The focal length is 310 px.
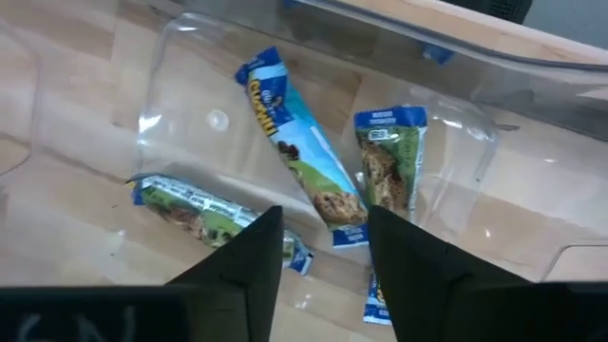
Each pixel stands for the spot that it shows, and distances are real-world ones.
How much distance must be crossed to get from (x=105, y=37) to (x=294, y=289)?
0.225m

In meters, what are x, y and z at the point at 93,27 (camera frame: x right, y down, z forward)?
(-0.146, -0.099, 0.215)

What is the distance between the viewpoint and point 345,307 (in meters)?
0.226

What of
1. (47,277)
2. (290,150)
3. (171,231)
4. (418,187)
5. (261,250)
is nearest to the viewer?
(261,250)

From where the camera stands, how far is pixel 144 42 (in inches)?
8.29

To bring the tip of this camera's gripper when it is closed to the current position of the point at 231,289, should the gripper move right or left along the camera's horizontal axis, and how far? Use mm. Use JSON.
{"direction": "left", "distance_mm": 23}

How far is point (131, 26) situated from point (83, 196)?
5.45 inches

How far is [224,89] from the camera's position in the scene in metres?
0.208

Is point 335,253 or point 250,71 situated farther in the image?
point 335,253

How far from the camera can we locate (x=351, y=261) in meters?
0.217

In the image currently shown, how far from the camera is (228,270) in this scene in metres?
0.063

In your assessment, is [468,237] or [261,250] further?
[468,237]

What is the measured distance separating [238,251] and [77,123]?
0.231 metres

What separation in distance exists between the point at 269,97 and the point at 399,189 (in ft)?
0.295

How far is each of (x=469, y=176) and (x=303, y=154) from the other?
0.105m

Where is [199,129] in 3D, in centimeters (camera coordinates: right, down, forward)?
(-7.2, -2.7, 21.7)

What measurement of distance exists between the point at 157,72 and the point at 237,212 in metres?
0.112

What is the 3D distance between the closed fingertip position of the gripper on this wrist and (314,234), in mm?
112

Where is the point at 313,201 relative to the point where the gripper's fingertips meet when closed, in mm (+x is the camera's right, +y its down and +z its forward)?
(-3, 1, 75)

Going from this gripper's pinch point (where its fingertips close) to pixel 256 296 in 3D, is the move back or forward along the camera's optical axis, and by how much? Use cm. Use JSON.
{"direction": "back", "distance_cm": 4.4}

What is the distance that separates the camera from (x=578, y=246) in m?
0.189

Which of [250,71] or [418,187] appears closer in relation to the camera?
[250,71]

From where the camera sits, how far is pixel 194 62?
207 millimetres

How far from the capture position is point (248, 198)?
221mm

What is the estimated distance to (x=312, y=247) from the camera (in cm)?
22.0

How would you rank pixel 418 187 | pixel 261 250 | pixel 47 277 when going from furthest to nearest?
pixel 47 277, pixel 418 187, pixel 261 250

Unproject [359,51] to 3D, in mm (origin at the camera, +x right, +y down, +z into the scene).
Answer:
(35, -70, 186)
